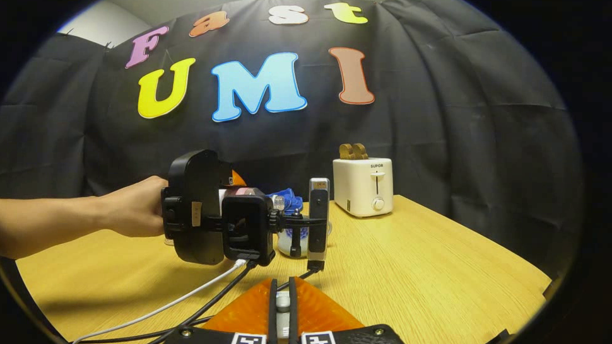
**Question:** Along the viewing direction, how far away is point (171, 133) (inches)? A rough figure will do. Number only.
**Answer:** 26

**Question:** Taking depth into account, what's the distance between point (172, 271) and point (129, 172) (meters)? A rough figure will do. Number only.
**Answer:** 0.67

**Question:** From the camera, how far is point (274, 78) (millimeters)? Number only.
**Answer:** 689

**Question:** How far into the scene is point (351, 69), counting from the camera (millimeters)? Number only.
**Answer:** 720

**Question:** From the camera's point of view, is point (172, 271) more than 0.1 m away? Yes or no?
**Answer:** yes

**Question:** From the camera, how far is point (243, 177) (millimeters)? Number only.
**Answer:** 713

